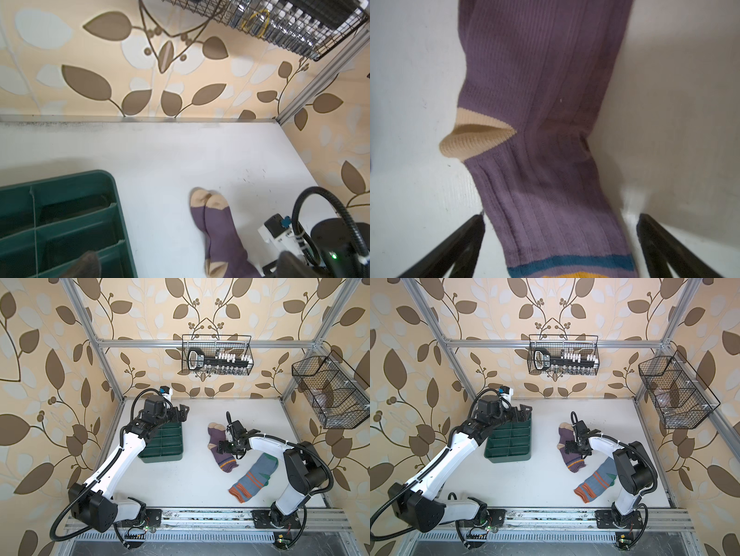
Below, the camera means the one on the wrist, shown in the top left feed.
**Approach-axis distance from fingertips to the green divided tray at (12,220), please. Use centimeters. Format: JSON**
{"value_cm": 16.9}

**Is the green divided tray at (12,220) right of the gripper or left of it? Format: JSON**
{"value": "left"}

